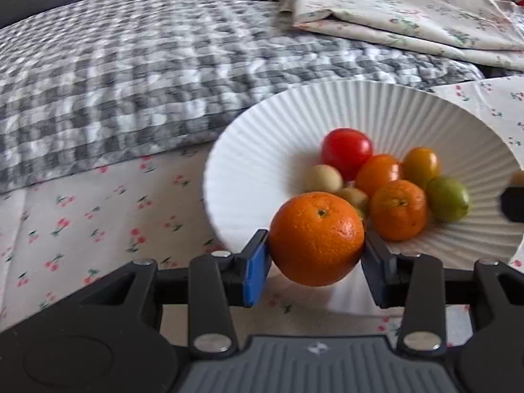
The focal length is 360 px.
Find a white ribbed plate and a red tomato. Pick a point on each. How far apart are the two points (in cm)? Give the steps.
White ribbed plate: pixel (274, 139), depth ≈ 27.3 cm
Red tomato: pixel (347, 147), depth ≈ 25.4 cm
Difference across the image ≈ 5.5 cm
Depth difference = 27.3 - 25.4 = 1.9 cm
Distance = √(difference across the image² + depth difference²) = √(5.5² + 1.9²) = 5.8 cm
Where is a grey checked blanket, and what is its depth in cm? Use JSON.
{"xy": [130, 82], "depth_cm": 29.4}
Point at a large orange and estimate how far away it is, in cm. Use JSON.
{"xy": [317, 240], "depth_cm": 12.9}
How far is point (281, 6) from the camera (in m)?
0.45
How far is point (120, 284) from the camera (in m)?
0.08
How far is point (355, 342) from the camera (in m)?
0.06
